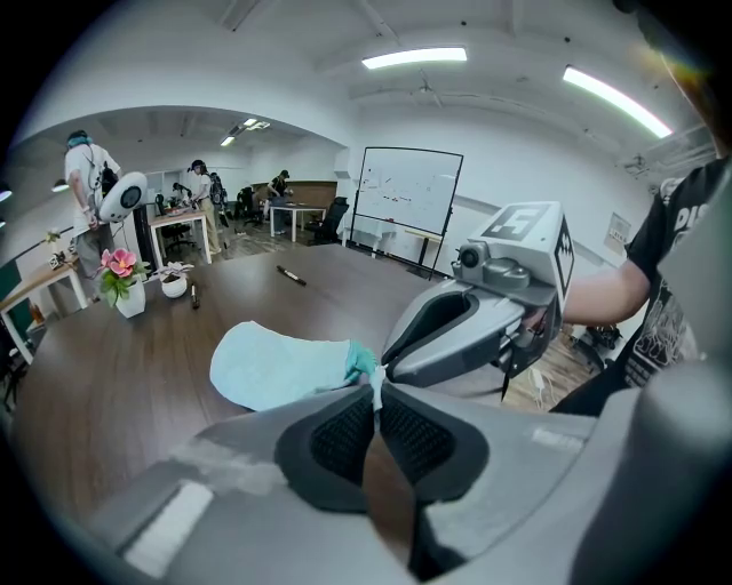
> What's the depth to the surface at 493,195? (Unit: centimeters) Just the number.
196.1
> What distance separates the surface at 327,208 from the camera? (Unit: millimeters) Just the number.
3502
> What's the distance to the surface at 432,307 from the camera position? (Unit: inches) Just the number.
5.9
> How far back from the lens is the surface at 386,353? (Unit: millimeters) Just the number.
123
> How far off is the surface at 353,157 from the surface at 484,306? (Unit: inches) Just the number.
151.1
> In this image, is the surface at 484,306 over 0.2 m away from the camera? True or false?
false
